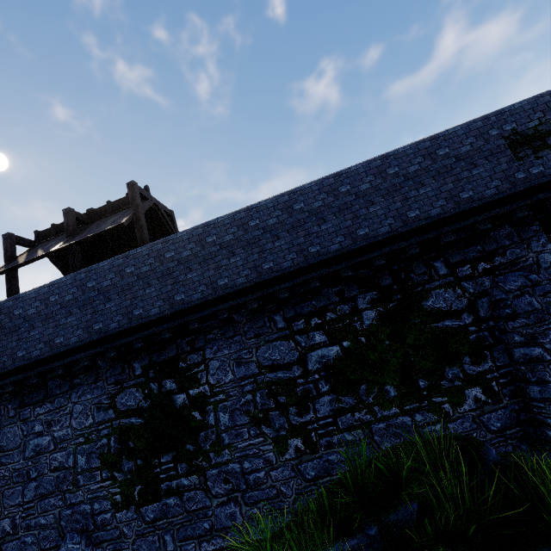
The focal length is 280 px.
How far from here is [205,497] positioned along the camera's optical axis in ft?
26.2

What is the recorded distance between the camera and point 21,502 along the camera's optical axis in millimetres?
8961

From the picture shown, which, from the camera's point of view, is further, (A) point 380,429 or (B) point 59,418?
(B) point 59,418

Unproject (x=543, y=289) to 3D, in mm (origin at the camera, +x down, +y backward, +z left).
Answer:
(359, -6957, -6772)

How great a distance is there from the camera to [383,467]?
452 centimetres

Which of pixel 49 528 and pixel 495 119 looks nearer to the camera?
pixel 495 119

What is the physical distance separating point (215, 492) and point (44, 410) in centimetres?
657

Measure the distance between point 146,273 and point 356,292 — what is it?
6.79 metres

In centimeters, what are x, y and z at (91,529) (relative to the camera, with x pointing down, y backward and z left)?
(774, -841, 561)

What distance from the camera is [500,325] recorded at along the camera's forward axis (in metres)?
7.38

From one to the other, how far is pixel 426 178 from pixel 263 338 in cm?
684

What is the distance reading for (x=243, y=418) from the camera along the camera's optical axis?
8.22 m

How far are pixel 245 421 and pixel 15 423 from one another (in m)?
8.28

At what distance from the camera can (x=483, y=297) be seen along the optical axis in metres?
7.70

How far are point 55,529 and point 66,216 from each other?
35.5 ft

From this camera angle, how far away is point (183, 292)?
8797mm

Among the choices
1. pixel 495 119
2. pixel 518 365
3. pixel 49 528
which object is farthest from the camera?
pixel 49 528

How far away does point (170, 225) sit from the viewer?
13.2m

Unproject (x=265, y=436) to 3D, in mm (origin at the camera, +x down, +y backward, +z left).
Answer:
(4676, -8023, 288)

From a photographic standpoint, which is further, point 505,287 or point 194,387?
point 194,387

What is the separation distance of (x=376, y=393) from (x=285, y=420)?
8.91 feet

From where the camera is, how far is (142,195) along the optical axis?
1155cm

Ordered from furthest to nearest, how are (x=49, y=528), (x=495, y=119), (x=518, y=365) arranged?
(x=49, y=528) > (x=495, y=119) > (x=518, y=365)
